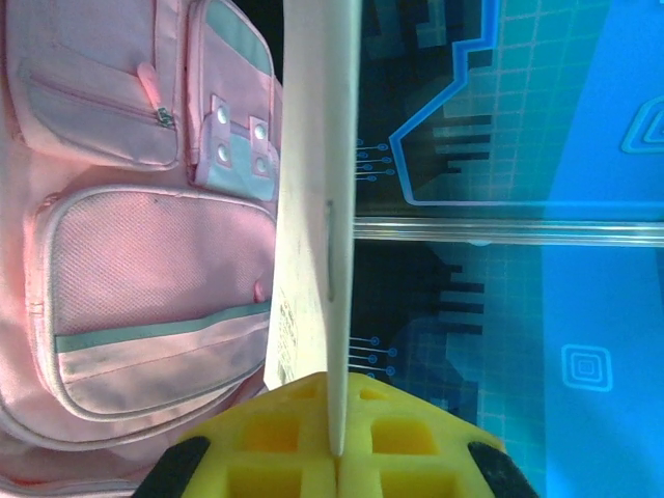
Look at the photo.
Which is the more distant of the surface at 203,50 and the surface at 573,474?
The surface at 573,474.
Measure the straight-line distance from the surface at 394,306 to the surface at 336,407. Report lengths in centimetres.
80.6 centimeters.
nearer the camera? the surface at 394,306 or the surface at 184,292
The surface at 184,292.
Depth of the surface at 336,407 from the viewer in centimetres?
6.8 centimeters.
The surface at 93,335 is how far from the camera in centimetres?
23.1 centimeters.
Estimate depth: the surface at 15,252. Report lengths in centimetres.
20.4 centimeters.
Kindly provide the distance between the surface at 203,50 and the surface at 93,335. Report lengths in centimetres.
23.4 centimeters.
